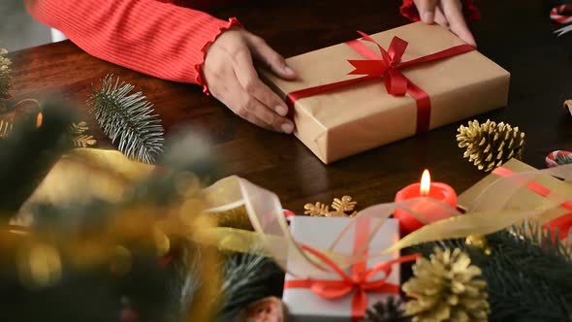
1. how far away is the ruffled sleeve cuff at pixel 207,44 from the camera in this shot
1.31 m
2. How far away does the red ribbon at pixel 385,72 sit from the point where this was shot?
1.23 m
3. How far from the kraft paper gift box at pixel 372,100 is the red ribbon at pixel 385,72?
0.05 m
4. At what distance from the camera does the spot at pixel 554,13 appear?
1.41 m
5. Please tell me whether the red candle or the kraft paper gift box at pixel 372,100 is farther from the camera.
The kraft paper gift box
